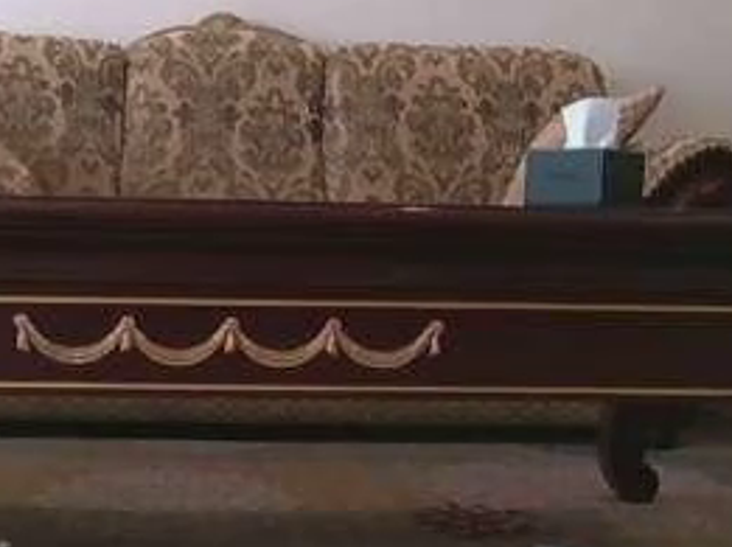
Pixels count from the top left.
> Is the table near [206, 295] in excess of 2 m from the lens? Yes or no?
no
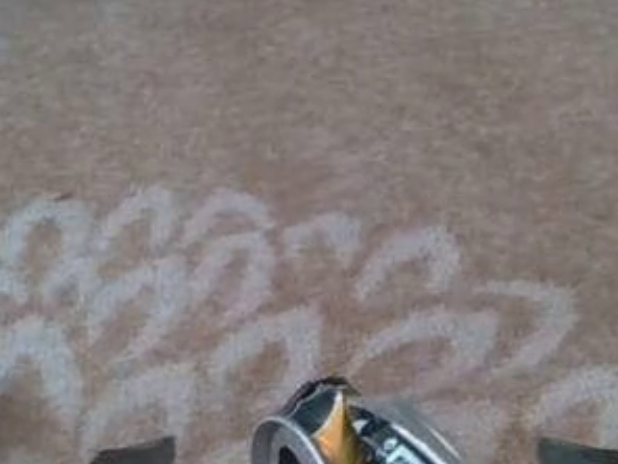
> Is the point at [520, 350] in excess of 0.2 m from the lens? Yes or no?
yes
